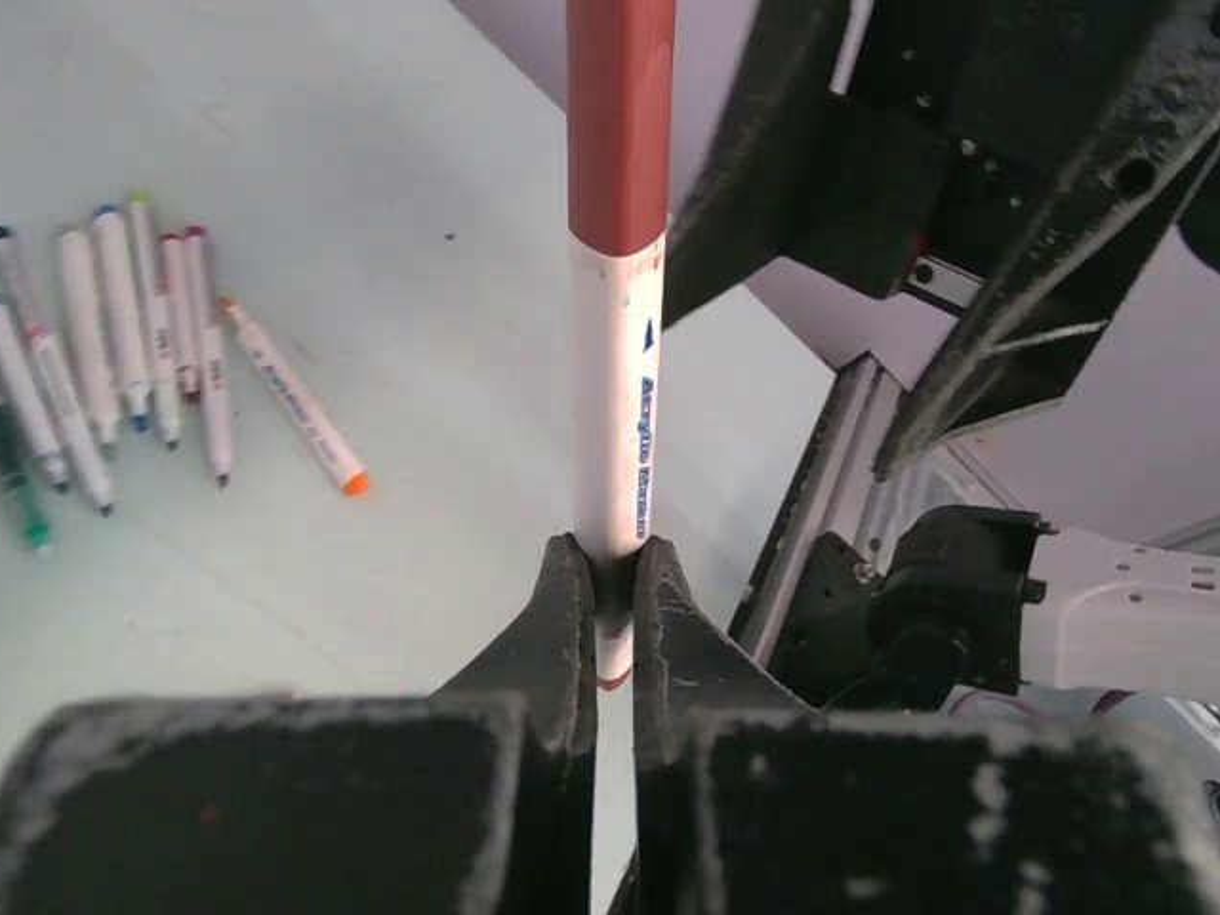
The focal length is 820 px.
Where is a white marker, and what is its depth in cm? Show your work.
Location: (344, 471)
Edges: (224, 298), (360, 493)
Size in the image = √((360 − 224)² + (493 − 298)²) = 238 px
True size ≈ 11.1 cm
Distance from the camera = focal length × true size / size in the image = 820 × 11.1 / 238 = 38.2 cm
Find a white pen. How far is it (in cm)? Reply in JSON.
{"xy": [107, 223], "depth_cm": 35.5}
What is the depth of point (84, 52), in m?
0.400
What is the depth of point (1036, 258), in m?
0.172
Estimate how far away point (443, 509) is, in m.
0.398
